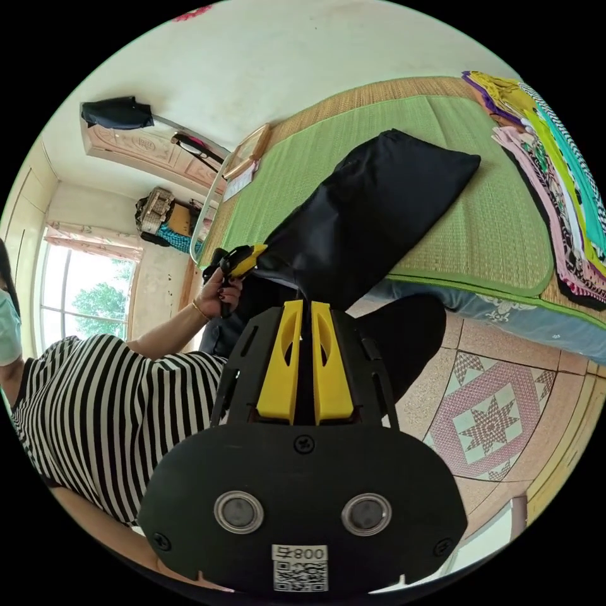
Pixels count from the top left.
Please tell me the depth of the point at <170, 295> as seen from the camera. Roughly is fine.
~2.9 metres.
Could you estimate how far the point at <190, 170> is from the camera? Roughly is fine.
~1.5 metres.
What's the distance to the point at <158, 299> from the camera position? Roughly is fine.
~2.7 metres.
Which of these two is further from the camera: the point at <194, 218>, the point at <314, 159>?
The point at <194, 218>.
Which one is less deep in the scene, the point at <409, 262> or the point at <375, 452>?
The point at <375, 452>.
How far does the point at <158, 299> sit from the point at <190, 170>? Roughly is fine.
~2.4 metres.
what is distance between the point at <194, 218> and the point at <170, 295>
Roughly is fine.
~1.6 metres.
